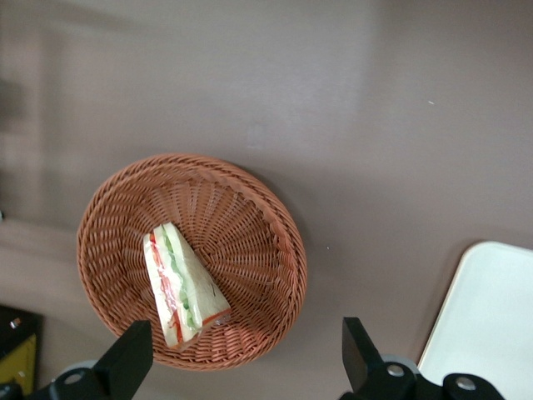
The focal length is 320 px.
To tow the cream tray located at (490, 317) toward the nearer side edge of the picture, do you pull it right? yes
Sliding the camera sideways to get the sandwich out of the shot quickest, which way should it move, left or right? right
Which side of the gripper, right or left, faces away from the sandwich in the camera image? right
